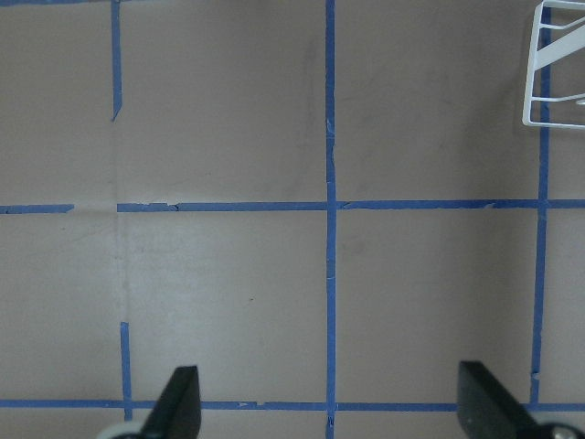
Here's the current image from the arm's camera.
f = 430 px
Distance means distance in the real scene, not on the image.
Operator: Pixel (450, 137) from pixel (254, 214), distance? A rough figure will do.
Robot: Roughly 24cm
Operator: How far does pixel (450, 137) lie from the point of view of this shot? A rough figure will do.
Robot: Roughly 48cm
Operator: Give me the range from the camera to pixel (123, 115). A rough figure will do.
Robot: Roughly 49cm
Operator: what's the real distance pixel (209, 414) to pixel (416, 393)
A rough figure will do.
Robot: Roughly 25cm
Operator: what is distance of pixel (254, 214) to the camera
A rough figure will do.
Robot: Roughly 49cm
Operator: Using depth, how far is pixel (123, 115) from pixel (336, 34)? A rough figure will do.
Robot: Roughly 26cm
Operator: What is the depth value of pixel (336, 34)? A rough figure will do.
Robot: Roughly 47cm
